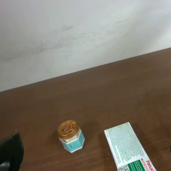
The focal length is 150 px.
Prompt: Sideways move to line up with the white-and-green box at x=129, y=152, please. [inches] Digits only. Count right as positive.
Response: +1.9

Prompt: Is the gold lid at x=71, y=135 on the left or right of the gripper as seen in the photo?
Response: left

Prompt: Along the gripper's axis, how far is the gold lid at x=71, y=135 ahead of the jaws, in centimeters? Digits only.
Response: 13.7

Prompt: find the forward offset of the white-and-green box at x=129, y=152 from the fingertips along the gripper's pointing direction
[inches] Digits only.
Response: 3.8

